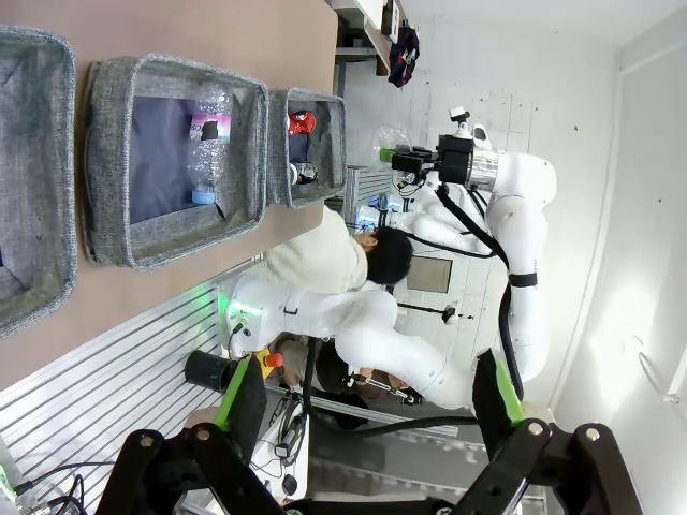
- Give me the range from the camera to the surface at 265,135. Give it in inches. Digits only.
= 22.1
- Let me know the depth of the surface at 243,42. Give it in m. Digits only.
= 0.559
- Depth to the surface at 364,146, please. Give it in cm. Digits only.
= 359.2
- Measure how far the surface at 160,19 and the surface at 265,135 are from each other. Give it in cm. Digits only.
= 24.0
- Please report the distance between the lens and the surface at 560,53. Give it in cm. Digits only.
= 279.6
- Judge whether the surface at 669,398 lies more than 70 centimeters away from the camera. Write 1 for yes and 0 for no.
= 1
